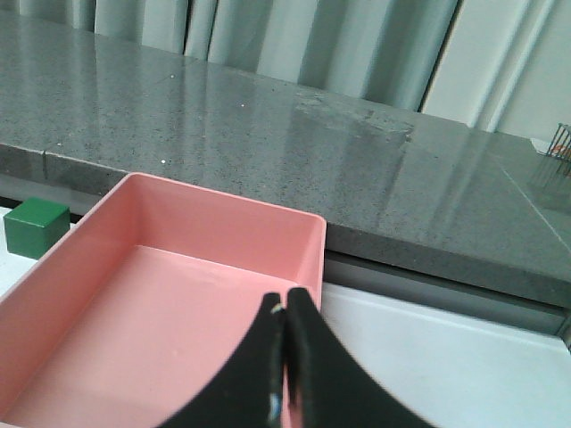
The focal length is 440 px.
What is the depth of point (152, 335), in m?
0.443
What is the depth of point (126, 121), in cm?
67.3
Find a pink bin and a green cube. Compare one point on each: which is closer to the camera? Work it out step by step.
Pink bin: at (110, 327), depth ≈ 44.1 cm
Green cube: at (38, 222), depth ≈ 49.3 cm
Comparison: 44.1 < 49.3
Closer to the camera: pink bin
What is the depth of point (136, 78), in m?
0.876
